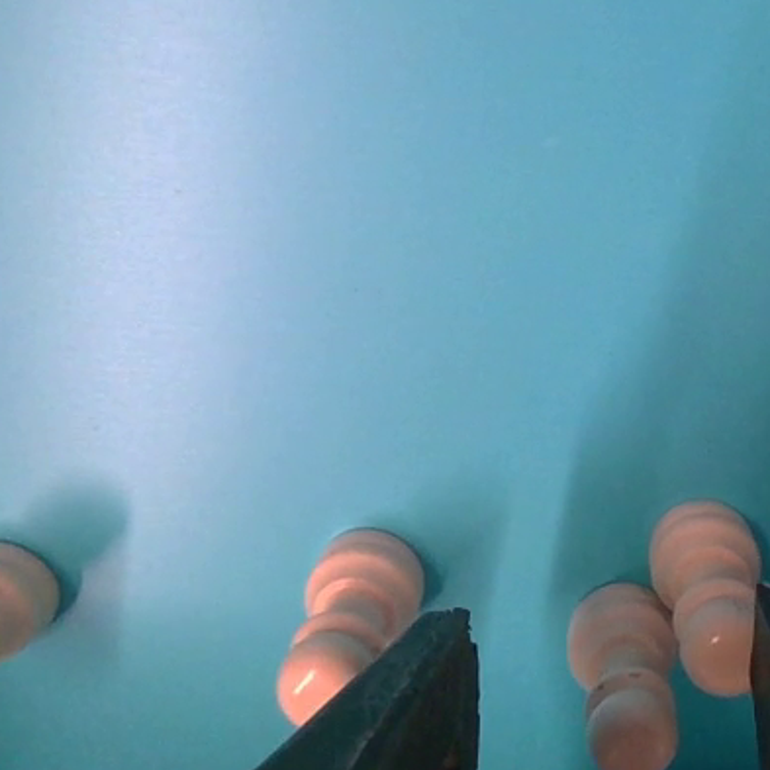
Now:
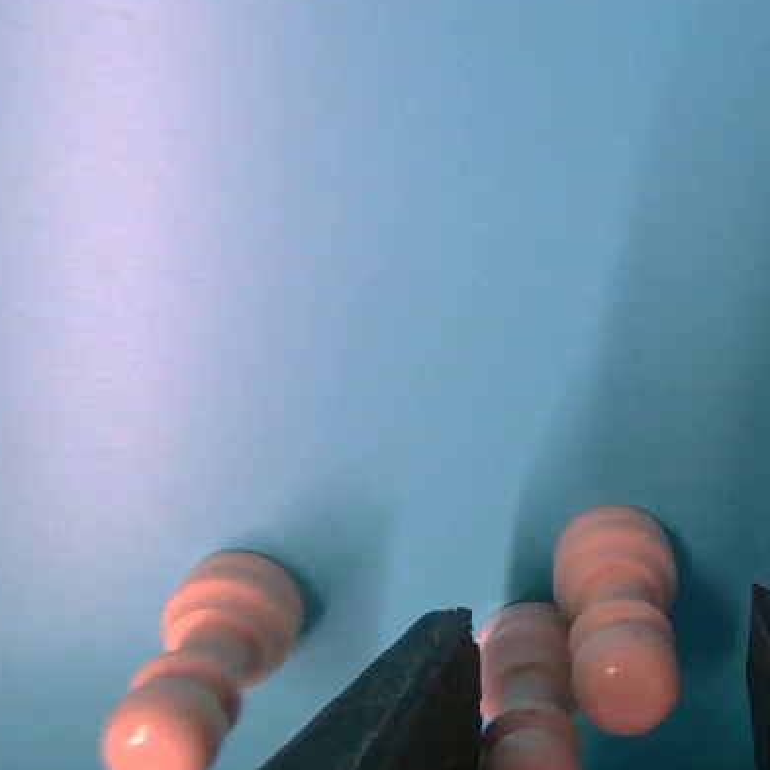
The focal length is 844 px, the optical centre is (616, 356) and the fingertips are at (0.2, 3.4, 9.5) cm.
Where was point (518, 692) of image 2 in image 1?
[617, 659]
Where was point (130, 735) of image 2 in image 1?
[300, 678]
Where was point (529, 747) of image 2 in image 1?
[631, 705]
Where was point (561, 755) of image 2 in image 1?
[660, 711]
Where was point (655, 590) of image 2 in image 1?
[739, 573]
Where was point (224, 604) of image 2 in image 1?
[363, 574]
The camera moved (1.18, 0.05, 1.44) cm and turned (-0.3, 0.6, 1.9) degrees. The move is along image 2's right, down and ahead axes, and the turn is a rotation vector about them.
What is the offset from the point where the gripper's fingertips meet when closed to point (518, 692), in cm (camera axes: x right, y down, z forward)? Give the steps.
Same point in image 1: (617, 659)
Lens distortion: small
Corrected for the turn = (617, 659) rotated by (0.3, -0.6, -1.9) degrees = (618, 654)
Parallax in x = 618 - 518 = 100 px
Pixels from centre = 618 - 616 = 2 px
Depth = (focal length × move right - pixels from centre × move ahead) / parallax = (844 × 1.18 - 2 × 1.44) / 100 = (995.92 - 2.88) / 100 = 993.04 / 100 = 9.9 cm
Right of the camera = (x - centre x) × depth / focal length = (518 - 616) × 9.9 / 844 = -1.1 cm
Down from the camera = (y - centre y) × depth / focal length = (692 - 356) × 9.9 / 844 = 3.9 cm
From the fingertips = (right, down, depth) - fingertips = (-1.1, 3.9, 9.9) - (0.2, 3.4, 9.5) = (-1.3, 0.5, 0.4) cm
Between the fingers? yes
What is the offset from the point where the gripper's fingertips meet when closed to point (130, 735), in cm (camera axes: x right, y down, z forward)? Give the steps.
Same point in image 1: (300, 678)
Lens distortion: small
Corrected for the turn = (300, 678) rotated by (0.3, -0.6, -1.9) degrees = (301, 685)
Parallax in x = 301 - 130 = 171 px
Pixels from centre = 301 - 616 = -315 px
Depth = (focal length × move right - pixels from centre × move ahead) / parallax = (844 × 1.18 - (-315) × 1.44) / 171 = (995.92 - (-453.6)) / 171 = 1449.52 / 171 = 8.5 cm
Right of the camera = (x - centre x) × depth / focal length = (130 - 616) × 8.5 / 844 = -4.9 cm
Down from the camera = (y - centre y) × depth / focal length = (735 - 356) × 8.5 / 844 = 3.8 cm
From the fingertips = (right, down, depth) - fingertips = (-4.9, 3.8, 8.5) - (0.2, 3.4, 9.5) = (-5.1, 0.4, -1.0) cm
Between the fingers? no
